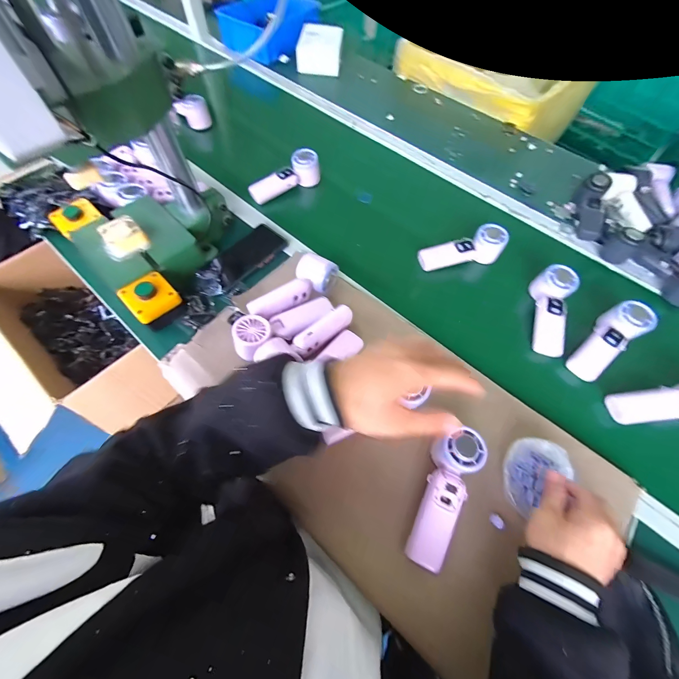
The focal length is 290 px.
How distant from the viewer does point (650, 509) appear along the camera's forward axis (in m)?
0.421

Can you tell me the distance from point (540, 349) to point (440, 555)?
369 mm

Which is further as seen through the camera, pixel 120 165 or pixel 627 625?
pixel 120 165

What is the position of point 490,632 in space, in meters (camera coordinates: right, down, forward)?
(0.158, 0.305, 0.305)

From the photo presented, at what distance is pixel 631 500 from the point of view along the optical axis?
39.3cm

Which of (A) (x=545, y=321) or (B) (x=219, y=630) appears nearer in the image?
(B) (x=219, y=630)

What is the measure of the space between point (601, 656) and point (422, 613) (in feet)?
0.531

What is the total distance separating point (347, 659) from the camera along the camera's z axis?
25.4 centimetres

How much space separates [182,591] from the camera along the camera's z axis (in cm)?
18.9

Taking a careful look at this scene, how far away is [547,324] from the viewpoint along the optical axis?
50.4cm

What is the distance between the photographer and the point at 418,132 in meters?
0.782

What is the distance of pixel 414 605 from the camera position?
34.4 centimetres

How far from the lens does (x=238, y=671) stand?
6.86 inches

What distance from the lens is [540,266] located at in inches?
23.63

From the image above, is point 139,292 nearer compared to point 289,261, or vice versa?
point 139,292

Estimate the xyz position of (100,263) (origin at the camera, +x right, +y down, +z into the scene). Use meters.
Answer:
(-0.435, -0.139, 0.534)

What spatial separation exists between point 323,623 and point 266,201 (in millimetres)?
690

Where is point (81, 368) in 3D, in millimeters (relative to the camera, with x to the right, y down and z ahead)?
(-649, 72, 736)

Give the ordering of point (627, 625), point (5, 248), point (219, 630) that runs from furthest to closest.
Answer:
point (5, 248), point (627, 625), point (219, 630)

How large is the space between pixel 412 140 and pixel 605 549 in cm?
87.6

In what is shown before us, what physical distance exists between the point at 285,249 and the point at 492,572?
57.1 centimetres

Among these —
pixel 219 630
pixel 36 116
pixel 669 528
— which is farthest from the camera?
pixel 669 528

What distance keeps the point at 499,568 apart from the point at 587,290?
1.973 feet
